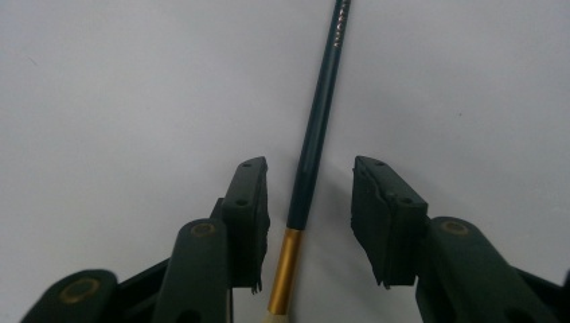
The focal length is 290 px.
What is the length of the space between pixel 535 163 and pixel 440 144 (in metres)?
0.038

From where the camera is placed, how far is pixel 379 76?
11.9 cm

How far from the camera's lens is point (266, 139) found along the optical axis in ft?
0.399

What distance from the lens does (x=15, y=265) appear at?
12.8 cm

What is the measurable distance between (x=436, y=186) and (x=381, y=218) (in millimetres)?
56

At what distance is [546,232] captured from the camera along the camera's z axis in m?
0.116

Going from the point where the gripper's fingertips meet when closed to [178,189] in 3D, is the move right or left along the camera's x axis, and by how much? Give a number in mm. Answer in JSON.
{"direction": "left", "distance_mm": 54}

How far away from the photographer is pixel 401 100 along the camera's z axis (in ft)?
0.389

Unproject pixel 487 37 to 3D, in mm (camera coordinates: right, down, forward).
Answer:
(82, -50, 117)

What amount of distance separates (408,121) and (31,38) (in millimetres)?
164

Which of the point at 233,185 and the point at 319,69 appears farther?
the point at 319,69

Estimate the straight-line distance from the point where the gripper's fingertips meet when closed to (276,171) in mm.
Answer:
15

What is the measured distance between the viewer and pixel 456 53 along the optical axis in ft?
0.385

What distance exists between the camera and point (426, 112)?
118 mm

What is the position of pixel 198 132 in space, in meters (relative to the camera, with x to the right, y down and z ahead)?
(-0.036, -0.012, 0.123)

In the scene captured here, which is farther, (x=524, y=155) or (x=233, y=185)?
(x=524, y=155)

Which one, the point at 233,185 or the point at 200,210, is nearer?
the point at 233,185

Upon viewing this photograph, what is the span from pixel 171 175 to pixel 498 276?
0.113 m

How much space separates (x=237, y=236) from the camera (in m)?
0.070

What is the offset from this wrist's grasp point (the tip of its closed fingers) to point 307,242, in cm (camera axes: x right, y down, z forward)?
(0.0, 2.7, 0.8)

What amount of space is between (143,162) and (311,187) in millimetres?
72

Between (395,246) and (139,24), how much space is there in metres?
0.130

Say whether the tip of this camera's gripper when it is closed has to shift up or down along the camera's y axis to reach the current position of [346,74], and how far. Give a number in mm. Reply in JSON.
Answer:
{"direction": "up", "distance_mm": 42}

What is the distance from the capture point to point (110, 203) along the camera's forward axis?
0.125 meters

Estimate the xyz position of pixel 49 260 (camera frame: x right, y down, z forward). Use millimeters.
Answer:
(-103, 43, 127)
